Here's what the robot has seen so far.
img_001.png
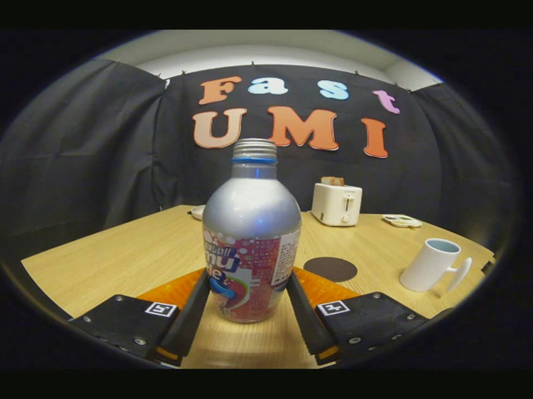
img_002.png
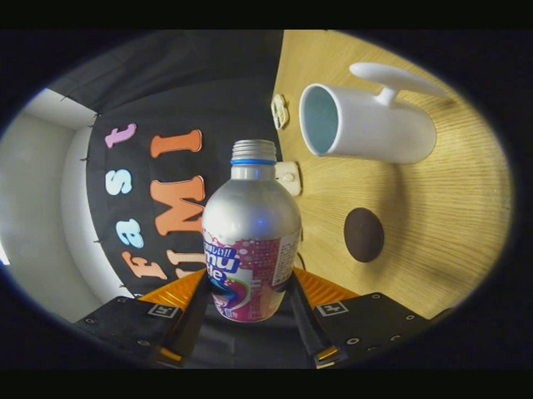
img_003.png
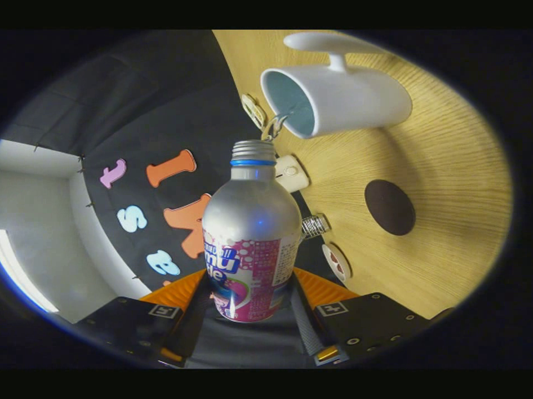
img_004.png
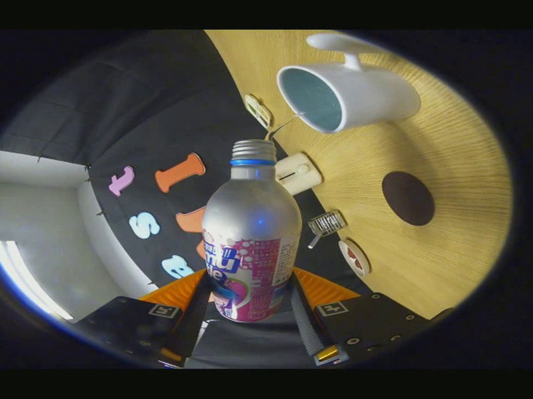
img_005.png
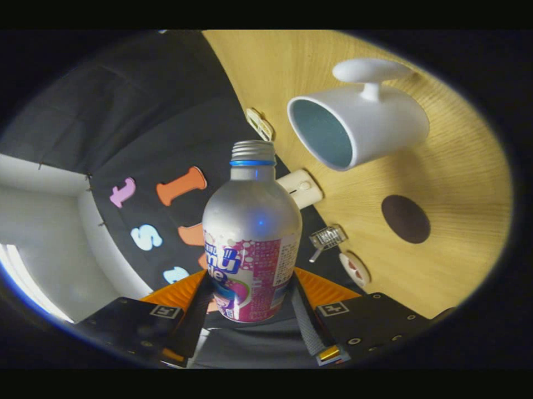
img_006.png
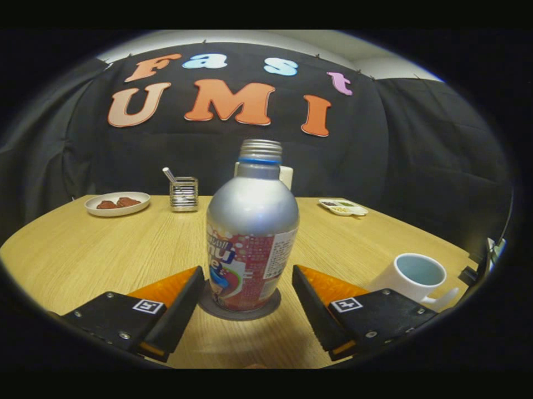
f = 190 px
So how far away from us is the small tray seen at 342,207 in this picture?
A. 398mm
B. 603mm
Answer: B.
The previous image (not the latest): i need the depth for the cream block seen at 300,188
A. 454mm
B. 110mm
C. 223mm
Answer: A.
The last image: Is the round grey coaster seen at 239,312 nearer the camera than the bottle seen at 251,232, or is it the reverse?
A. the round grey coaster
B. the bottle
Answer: B.
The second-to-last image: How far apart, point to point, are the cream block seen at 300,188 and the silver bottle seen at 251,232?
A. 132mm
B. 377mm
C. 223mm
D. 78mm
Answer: B.
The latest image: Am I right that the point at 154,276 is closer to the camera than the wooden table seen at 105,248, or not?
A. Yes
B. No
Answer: A.
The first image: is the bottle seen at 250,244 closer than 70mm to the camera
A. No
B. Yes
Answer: A.
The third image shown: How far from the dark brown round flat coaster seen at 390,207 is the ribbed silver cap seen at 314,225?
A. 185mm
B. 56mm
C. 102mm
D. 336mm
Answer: D.
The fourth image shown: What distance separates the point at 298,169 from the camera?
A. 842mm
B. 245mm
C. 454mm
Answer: C.
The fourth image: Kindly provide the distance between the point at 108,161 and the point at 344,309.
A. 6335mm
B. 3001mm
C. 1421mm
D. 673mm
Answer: C.
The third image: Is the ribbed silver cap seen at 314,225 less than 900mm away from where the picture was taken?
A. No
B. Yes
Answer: B.
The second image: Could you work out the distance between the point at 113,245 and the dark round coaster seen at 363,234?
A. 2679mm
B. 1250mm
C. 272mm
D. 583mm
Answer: B.
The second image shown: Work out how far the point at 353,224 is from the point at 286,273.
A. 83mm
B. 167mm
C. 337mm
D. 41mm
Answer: B.
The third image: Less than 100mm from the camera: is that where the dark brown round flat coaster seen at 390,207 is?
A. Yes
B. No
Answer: B.
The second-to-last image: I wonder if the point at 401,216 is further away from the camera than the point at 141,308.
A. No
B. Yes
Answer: B.
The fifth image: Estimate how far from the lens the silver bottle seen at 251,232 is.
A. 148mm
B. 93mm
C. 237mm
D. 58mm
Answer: B.
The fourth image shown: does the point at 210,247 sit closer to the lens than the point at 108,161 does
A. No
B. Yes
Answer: B.
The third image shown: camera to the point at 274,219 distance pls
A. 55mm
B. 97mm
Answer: B.
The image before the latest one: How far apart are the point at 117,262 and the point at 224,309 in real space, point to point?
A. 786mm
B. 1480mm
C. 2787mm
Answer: B.
